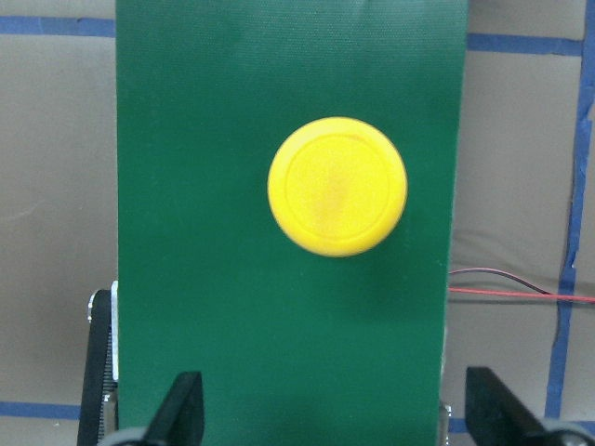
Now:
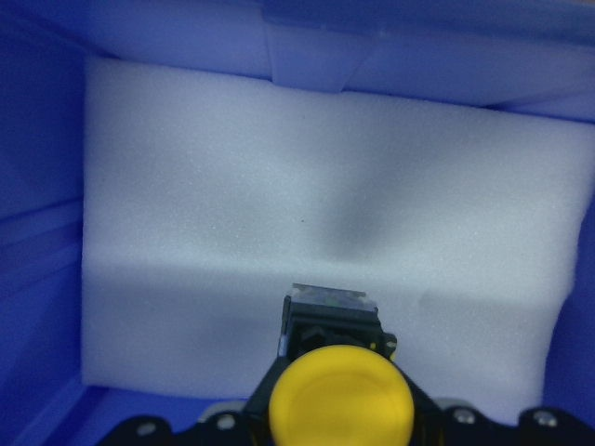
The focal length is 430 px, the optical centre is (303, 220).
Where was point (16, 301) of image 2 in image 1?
out of view
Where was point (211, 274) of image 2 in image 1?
out of view
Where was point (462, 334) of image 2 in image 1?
out of view
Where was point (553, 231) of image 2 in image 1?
out of view
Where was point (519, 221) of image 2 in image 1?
out of view
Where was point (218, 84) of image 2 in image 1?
out of view
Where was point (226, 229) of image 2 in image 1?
out of view
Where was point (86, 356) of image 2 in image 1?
out of view
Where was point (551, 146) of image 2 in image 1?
out of view
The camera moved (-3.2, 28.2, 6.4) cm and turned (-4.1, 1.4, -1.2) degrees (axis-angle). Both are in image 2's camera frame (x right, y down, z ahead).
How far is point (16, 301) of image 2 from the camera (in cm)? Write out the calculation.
Same point in image 1: out of view, so can't triangulate
Depth ~ 18.1 cm
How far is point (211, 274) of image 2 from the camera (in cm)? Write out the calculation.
Same point in image 1: out of view, so can't triangulate
Depth ~ 23.0 cm
